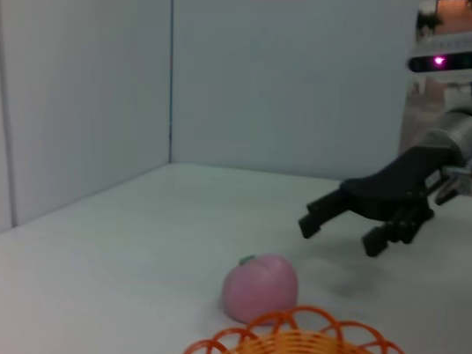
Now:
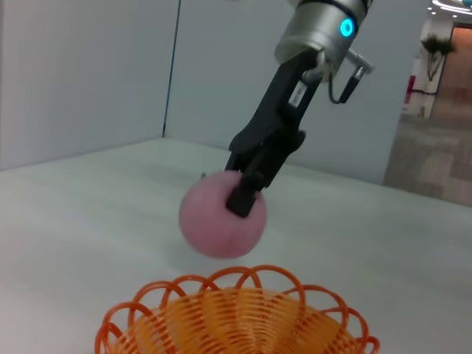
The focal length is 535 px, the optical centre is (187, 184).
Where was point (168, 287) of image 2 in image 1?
[209, 345]
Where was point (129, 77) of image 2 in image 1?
[129, 108]
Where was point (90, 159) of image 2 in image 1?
[102, 196]
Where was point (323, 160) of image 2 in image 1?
[330, 163]
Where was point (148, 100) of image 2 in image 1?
[150, 127]
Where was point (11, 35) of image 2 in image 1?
[13, 92]
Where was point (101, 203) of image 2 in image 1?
[122, 246]
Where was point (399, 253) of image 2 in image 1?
[421, 258]
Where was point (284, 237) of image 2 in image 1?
[306, 257]
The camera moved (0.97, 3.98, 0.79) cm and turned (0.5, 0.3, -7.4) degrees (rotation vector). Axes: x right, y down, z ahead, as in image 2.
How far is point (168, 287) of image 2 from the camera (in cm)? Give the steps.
In image 1: (209, 345)
Lens distortion: small
Without the rotation = (209, 345) rotated by (-0.5, -0.3, 7.4) degrees = (185, 351)
Disparity in y = 351 - 287 = 64 px
Pixels from centre = 351 - 184 = 167 px
Depth = (focal length * move down - pixels from centre * move ahead) / disparity = (535 * 3.98 - 167 * 0.79) / 64 = (2129.3 - 131.93) / 64 = 1997.37 / 64 = 31.2 cm
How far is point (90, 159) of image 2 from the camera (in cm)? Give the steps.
In image 1: (102, 196)
Lens distortion: small
Without the rotation = (102, 196) rotated by (-0.5, -0.3, 7.4) degrees = (98, 189)
Disparity in y = 189 - 159 = 30 px
Pixels from centre = 189 - 184 = 5 px
Depth = (focal length * move down - pixels from centre * move ahead) / disparity = (535 * 3.98 - 5 * 0.79) / 30 = (2129.3 - 3.95) / 30 = 2125.35 / 30 = 70.8 cm
